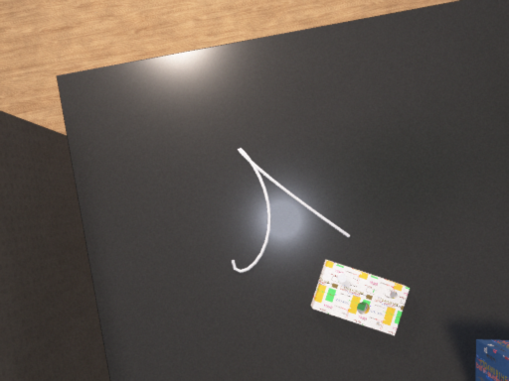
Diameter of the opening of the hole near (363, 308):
22 mm
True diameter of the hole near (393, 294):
13 mm
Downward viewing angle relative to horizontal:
88°
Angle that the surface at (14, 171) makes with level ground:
90°
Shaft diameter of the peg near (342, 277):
14 mm
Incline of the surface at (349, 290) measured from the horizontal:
0°
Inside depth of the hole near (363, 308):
21 mm
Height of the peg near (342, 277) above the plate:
8 mm
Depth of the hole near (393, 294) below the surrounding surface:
9 mm
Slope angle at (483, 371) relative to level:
90°
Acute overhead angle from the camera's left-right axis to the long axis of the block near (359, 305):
18°
